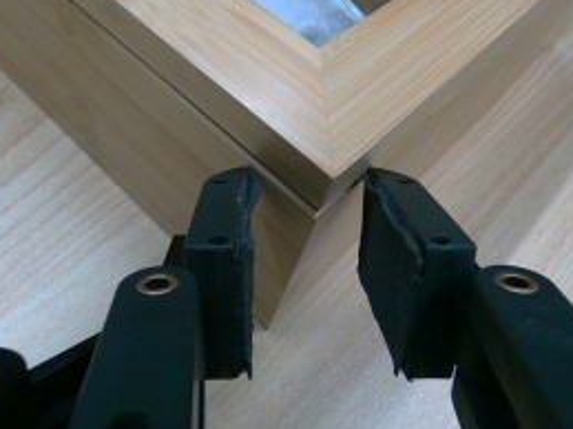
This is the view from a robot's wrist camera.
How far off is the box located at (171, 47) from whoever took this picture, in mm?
90 millimetres
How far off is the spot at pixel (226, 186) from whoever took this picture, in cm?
8.8 centimetres
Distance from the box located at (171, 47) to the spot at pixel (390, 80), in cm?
4.3 centimetres
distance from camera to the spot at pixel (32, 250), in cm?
15.8 centimetres
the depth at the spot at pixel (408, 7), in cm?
10.6 centimetres
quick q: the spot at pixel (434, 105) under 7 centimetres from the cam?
no
